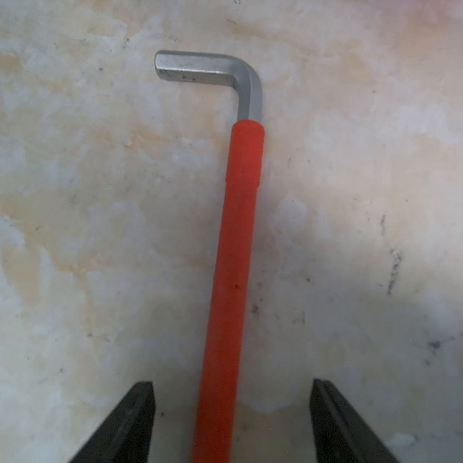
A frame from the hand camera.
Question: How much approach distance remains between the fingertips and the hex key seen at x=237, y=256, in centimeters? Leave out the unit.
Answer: 2.2

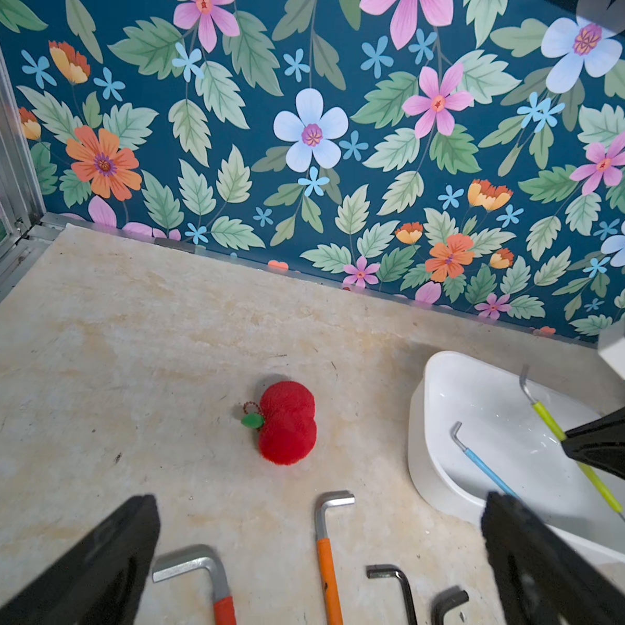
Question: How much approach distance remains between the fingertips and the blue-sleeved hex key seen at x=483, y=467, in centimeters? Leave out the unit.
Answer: 20.7

